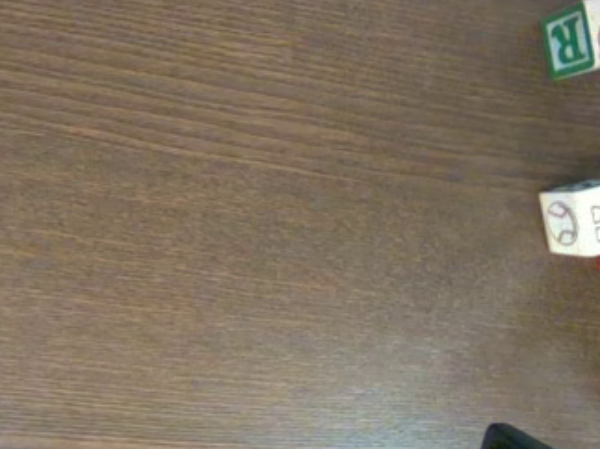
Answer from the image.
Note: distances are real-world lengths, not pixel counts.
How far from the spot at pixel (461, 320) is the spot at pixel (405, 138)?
~9.4 cm.
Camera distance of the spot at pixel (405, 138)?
~30.7 cm.
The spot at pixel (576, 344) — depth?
~33.1 cm.
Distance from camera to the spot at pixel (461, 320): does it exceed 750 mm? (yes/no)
No.
